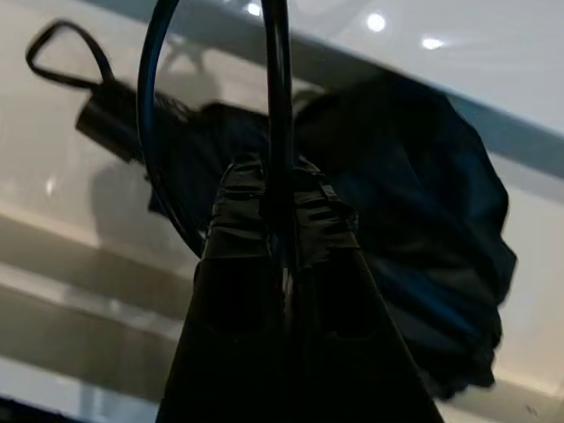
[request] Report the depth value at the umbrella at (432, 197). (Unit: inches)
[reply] 10 in.
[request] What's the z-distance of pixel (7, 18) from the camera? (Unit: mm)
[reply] 281 mm.
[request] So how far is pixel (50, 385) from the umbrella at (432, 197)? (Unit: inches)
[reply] 7 in.
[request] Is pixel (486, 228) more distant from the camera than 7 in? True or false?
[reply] True.
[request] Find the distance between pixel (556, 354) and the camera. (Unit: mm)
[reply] 382 mm.
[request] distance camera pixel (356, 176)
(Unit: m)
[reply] 0.24 m.
